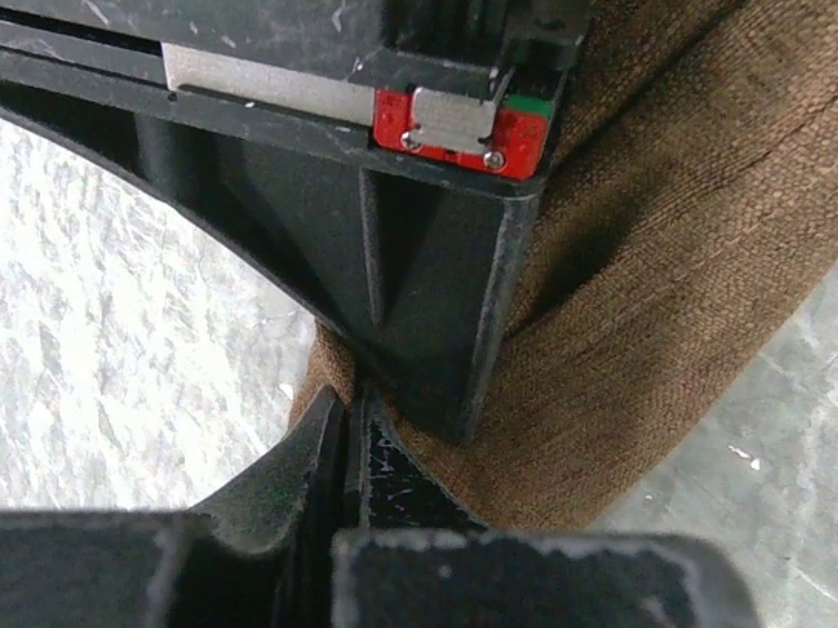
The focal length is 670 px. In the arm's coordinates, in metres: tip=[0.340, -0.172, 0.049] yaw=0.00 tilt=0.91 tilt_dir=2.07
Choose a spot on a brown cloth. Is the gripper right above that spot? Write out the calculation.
Brown cloth: at (783, 70)
Where the gripper would land: (429, 372)
Gap right in the picture ≈ 0.078 m
Gap up in the picture ≈ 0.065 m
Picture right, in the arm's axes = (cos(yaw), sin(yaw)) = (cos(0.00), sin(0.00)) = (1.000, 0.000)
Picture up, in the arm's axes = (-sin(yaw), cos(yaw)) = (0.000, 1.000)
Move = gap right × picture right + gap up × picture up = 0.078 × (1.000, 0.000) + 0.065 × (0.000, 1.000) = (0.078, 0.065) m
Goal = tip + move = (0.340, -0.172) + (0.078, 0.065) = (0.418, -0.107) m
Distance to move = √(0.078² + 0.065²) = 0.102 m
Lined up (within 0.02 m)? 0.102 ≥ 0.02, so no
